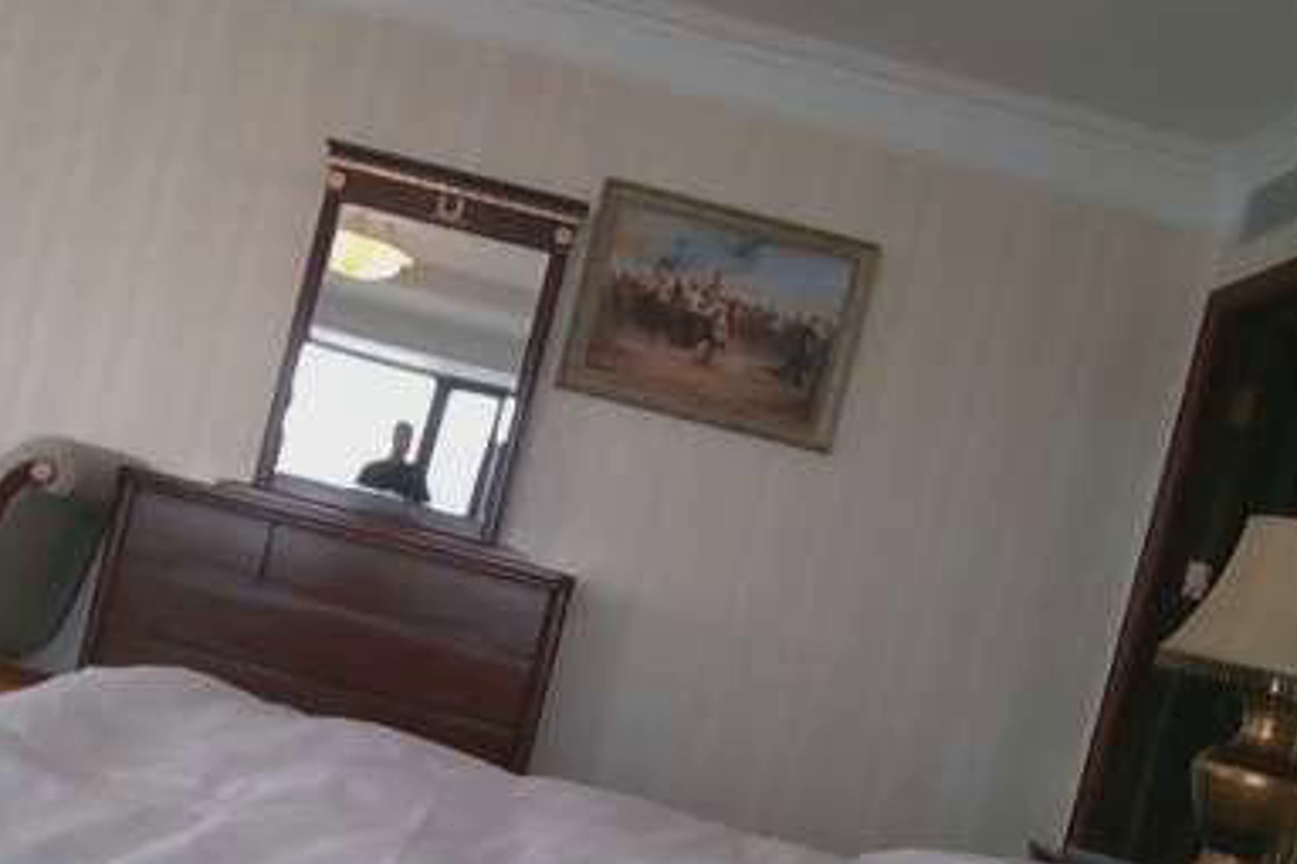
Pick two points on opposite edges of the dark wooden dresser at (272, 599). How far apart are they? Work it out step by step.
Actual size: about 109.0 cm
Endpoints: (105, 558), (549, 669)
Size in the image = sqrt((549 - 105)^2 + (669 - 558)^2) = 458 px
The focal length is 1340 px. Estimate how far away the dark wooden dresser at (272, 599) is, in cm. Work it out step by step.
Depth = focal length * actual size / size in the image = 1340 * 109.0 / 458 = 318.9 cm
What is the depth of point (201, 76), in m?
3.574
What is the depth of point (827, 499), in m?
3.645
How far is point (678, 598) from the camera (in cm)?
364.6
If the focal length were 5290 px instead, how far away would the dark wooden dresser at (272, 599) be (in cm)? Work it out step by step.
Depth = focal length * actual size / size in the image = 5290 * 109.0 / 458 = 1259.0 cm
